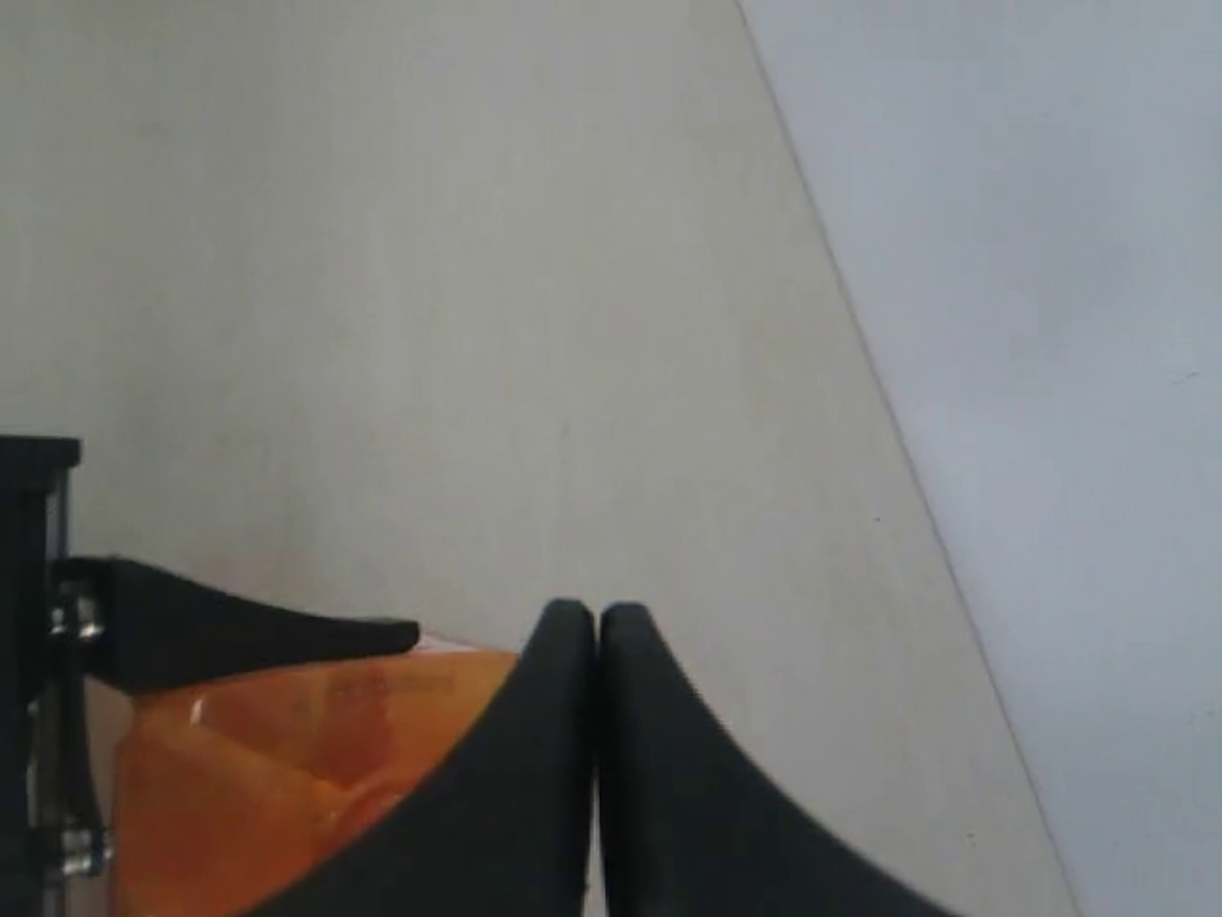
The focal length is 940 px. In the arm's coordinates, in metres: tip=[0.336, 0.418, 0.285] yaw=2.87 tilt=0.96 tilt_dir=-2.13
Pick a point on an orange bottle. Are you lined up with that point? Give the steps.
Orange bottle: pixel (304, 765)
Where the gripper would land if lowered vertically: (310, 862)
Error right in the image ≈ -0.026 m
Error up in the image ≈ -0.002 m
Image right, in the arm's axes = (cos(yaw), sin(yaw)) = (cos(2.87), sin(2.87)) = (-0.963, 0.268)
Image up, in the arm's axes = (-sin(yaw), cos(yaw)) = (-0.268, -0.963)
Move = error right × image right + error up × image up = -0.026 × (-0.963, 0.268) + (-0.002) × (-0.268, -0.963) = (0.026, -0.005) m
New position = tip + move = (0.336, 0.418) + (0.026, -0.005) = (0.362, 0.413) m
Distance to move = √(0.026² + (-0.005)²) = 0.026 m
Lined up (within 0.02 m)? 0.026 ≥ 0.02, so no
